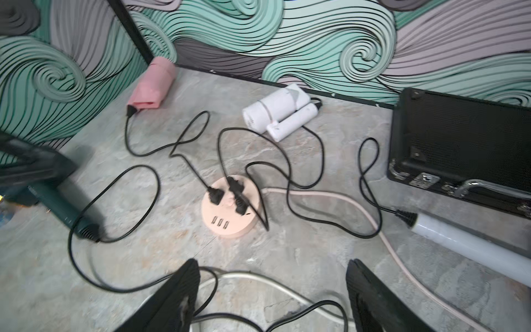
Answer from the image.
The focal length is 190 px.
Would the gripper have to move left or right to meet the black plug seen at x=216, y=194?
Looks like left.

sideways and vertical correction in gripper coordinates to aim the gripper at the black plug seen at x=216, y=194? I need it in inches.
It's 3.8 inches left and 4.2 inches down.

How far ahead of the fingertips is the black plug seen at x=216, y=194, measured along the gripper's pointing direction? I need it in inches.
It's 8.4 inches.

